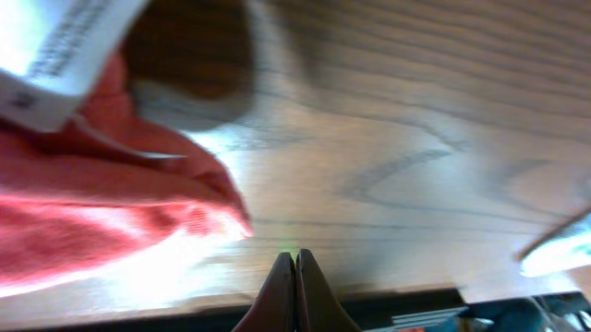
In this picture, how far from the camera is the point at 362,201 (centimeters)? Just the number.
17.5

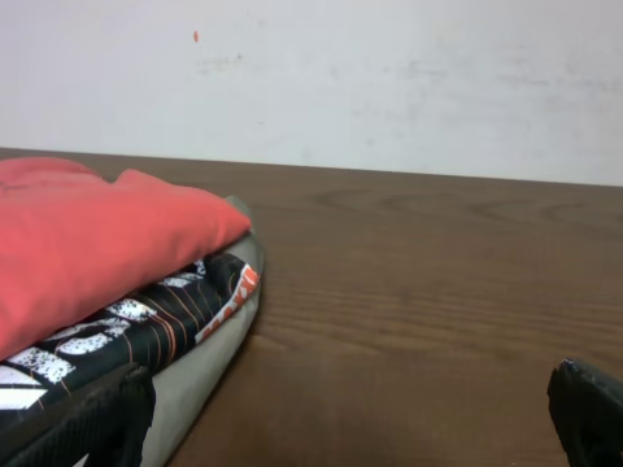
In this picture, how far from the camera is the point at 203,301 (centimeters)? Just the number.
28.9

